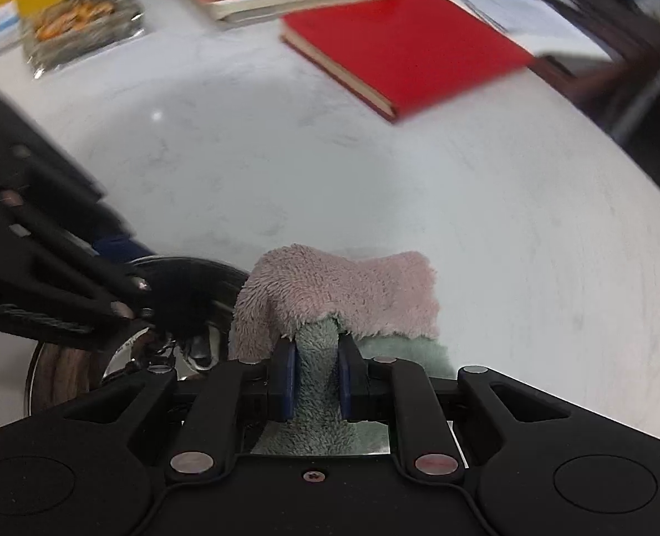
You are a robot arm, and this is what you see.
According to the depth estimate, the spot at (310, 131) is 323 millimetres from the camera.
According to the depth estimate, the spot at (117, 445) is 57 millimetres from the camera.
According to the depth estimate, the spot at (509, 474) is 53 millimetres from the camera.
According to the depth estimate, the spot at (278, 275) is 137 millimetres from the camera.
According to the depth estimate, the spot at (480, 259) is 277 millimetres from the camera.
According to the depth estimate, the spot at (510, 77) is 416 millimetres from the camera.
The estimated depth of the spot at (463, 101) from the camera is 373 millimetres.
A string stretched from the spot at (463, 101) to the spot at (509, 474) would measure 390 millimetres.
